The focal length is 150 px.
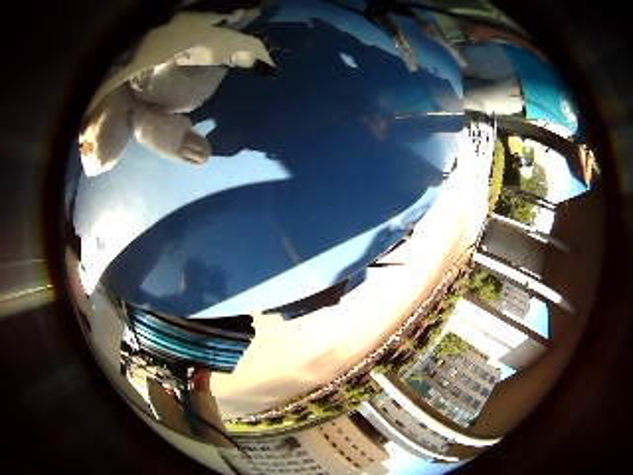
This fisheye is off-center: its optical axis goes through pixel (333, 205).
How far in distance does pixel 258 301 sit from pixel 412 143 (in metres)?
0.287

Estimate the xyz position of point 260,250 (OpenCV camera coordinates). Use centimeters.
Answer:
(-6.3, 2.7, 12.5)

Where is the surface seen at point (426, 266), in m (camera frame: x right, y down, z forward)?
(1.793, 0.861, 2.421)

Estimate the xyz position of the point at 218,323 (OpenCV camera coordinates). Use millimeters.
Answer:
(-175, 162, 165)

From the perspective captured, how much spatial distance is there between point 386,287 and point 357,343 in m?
1.195

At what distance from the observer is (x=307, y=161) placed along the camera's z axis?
4.85 inches

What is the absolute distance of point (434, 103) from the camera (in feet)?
0.643

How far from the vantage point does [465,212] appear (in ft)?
10.942

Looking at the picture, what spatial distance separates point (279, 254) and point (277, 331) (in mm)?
1467

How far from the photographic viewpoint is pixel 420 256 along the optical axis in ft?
6.909

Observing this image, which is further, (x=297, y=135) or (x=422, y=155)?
(x=422, y=155)

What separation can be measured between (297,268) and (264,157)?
111 mm

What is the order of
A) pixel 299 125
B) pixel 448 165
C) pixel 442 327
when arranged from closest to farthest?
pixel 299 125
pixel 448 165
pixel 442 327

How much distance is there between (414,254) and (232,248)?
7.601ft

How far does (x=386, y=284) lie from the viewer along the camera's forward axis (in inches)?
71.30

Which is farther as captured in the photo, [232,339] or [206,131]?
[232,339]

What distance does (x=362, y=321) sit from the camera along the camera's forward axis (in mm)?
1821

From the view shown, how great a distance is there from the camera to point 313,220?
0.144 metres

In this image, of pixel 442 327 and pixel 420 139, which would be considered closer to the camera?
pixel 420 139

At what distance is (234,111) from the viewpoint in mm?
81

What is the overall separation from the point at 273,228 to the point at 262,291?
0.235ft

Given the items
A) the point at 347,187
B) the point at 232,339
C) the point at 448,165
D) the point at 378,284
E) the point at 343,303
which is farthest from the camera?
the point at 378,284

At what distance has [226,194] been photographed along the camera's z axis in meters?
0.098
